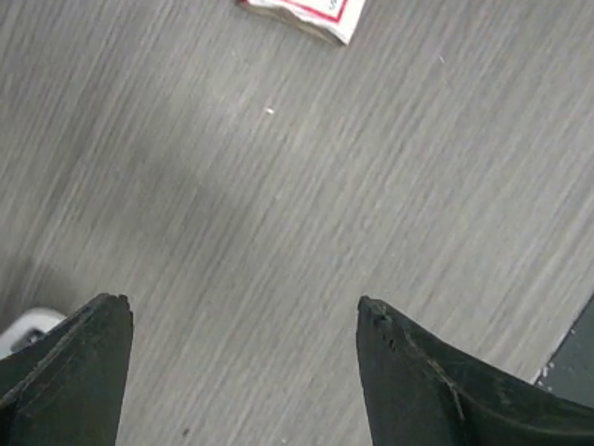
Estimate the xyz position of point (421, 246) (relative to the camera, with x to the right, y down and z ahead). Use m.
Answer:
(0.051, 0.010, 0.247)

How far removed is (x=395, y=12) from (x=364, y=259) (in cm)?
9.5

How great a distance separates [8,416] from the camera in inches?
2.85

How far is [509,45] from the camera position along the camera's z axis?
0.235m

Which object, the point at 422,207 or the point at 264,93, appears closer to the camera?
the point at 264,93

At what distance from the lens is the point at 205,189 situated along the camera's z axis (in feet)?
0.713

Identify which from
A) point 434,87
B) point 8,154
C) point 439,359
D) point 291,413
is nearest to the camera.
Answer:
point 439,359

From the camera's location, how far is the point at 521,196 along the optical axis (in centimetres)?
25.4

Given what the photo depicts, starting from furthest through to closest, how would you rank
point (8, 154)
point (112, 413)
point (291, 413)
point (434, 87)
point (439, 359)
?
point (291, 413) → point (434, 87) → point (8, 154) → point (112, 413) → point (439, 359)

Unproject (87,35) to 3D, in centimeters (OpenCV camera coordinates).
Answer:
(-7.0, -6.3, 19.3)

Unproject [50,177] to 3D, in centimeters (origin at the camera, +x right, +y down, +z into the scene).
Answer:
(-8.7, -1.6, 20.2)

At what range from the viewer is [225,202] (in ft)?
0.724

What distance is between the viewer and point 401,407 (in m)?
0.107

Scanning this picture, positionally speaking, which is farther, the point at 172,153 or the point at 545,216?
the point at 545,216

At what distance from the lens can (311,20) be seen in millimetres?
199

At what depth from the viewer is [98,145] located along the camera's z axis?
20.3 cm

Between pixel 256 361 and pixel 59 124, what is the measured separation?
0.120 meters

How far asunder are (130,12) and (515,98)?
15.1cm

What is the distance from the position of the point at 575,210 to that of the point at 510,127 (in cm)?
5.1

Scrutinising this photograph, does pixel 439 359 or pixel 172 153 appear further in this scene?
pixel 172 153

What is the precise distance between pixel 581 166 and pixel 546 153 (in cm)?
1.9

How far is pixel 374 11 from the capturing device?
21.7cm
